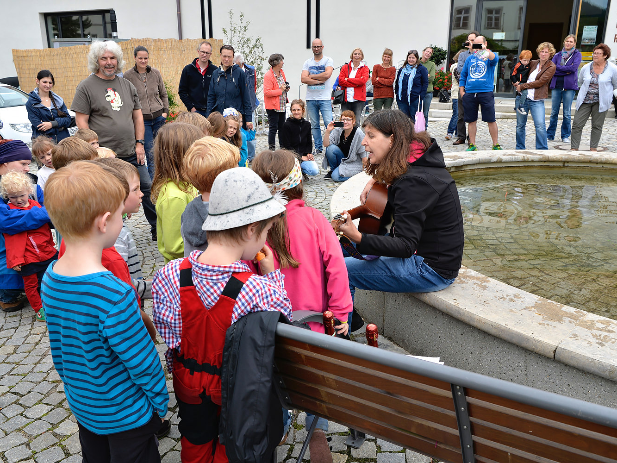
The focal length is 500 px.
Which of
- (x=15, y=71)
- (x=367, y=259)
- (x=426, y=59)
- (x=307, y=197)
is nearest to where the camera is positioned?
(x=367, y=259)

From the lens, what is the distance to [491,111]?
8942 mm

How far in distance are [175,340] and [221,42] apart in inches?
659

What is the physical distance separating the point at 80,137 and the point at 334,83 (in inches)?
443

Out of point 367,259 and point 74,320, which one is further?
point 367,259

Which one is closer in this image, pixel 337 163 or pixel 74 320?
pixel 74 320

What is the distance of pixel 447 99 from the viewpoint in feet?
53.0

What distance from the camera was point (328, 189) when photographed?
7.73m

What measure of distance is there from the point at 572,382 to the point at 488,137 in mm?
9475

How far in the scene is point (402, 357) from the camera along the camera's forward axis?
161cm

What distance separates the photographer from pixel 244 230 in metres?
1.78

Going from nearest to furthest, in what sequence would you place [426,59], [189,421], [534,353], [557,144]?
1. [189,421]
2. [534,353]
3. [557,144]
4. [426,59]

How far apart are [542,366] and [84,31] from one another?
2326 cm

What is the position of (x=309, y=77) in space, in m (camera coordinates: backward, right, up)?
(-9.65, 0.02, 2.97)

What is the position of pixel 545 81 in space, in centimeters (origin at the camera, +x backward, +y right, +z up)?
(-905, 422, 268)

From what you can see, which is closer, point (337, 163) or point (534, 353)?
point (534, 353)

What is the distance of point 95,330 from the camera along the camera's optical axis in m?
1.71

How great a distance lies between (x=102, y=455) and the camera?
202 centimetres

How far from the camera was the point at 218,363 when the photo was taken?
187 cm

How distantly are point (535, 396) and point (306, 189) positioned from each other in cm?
641

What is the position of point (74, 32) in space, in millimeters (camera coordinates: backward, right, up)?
(-21057, -9946, 8477)

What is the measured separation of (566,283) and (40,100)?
22.8 ft

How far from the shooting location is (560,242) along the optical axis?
4.56 metres
